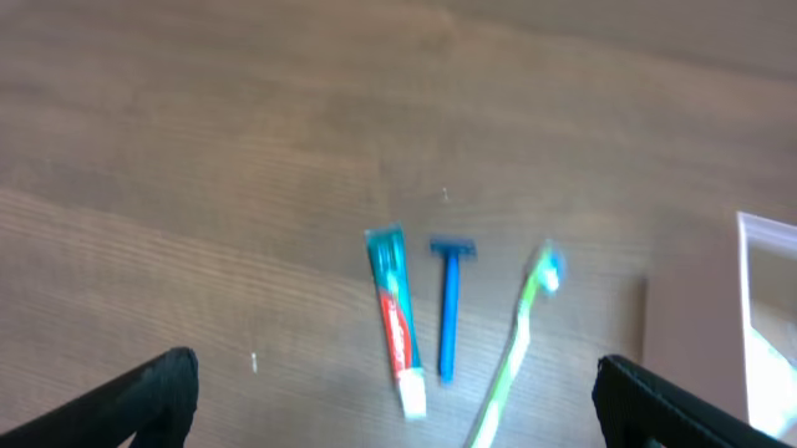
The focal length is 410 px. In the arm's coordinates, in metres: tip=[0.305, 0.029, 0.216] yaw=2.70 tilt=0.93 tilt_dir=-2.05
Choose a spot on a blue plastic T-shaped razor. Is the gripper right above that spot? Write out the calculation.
Blue plastic T-shaped razor: pixel (455, 248)
Spot straight below the gripper: (381, 411)
Gap right in the picture: about 0.061 m
Gap up in the picture: about 0.129 m
Picture right, in the arm's axes = (cos(yaw), sin(yaw)) = (cos(2.70), sin(2.70)) = (-0.904, 0.427)
Picture up, in the arm's axes = (-sin(yaw), cos(yaw)) = (-0.427, -0.904)
Move = gap right * picture right + gap up * picture up = 0.061 * (-0.904, 0.427) + 0.129 * (-0.427, -0.904) = (-0.110, -0.091) m
New position = tip + move = (0.305, 0.029) + (-0.110, -0.091) = (0.195, -0.062) m
Length of the move = sqrt((-0.110)^2 + (-0.091)^2) = 0.143 m
Lined up (within 0.02 m)? 0.143 >= 0.02, so no
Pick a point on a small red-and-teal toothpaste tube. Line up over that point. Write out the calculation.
Small red-and-teal toothpaste tube: pixel (382, 238)
Spot straight below the gripper: (381, 411)
Gap right in the picture: about -0.003 m
Gap up in the picture: about 0.135 m
Picture right, in the arm's axes = (cos(yaw), sin(yaw)) = (cos(2.70), sin(2.70)) = (-0.904, 0.427)
Picture up, in the arm's axes = (-sin(yaw), cos(yaw)) = (-0.427, -0.904)
Move = gap right * picture right + gap up * picture up = -0.003 * (-0.904, 0.427) + 0.135 * (-0.427, -0.904) = (-0.055, -0.123) m
New position = tip + move = (0.305, 0.029) + (-0.055, -0.123) = (0.250, -0.094) m
Length of the move = sqrt((-0.055)^2 + (-0.123)^2) = 0.135 m
Lined up before moving (within 0.02 m)? 0.135 >= 0.02, so no
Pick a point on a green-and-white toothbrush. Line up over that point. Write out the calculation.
Green-and-white toothbrush: pixel (546, 275)
Spot straight below the gripper: (381, 411)
Gap right in the picture: about 0.136 m
Gap up in the picture: about 0.105 m
Picture right, in the arm's axes = (cos(yaw), sin(yaw)) = (cos(2.70), sin(2.70)) = (-0.904, 0.427)
Picture up, in the arm's axes = (-sin(yaw), cos(yaw)) = (-0.427, -0.904)
Move = gap right * picture right + gap up * picture up = 0.136 * (-0.904, 0.427) + 0.105 * (-0.427, -0.904) = (-0.168, -0.037) m
New position = tip + move = (0.305, 0.029) + (-0.168, -0.037) = (0.137, -0.008) m
Length of the move = sqrt((-0.168)^2 + (-0.037)^2) = 0.172 m
Lined up before moving (within 0.02 m)? 0.172 >= 0.02, so no
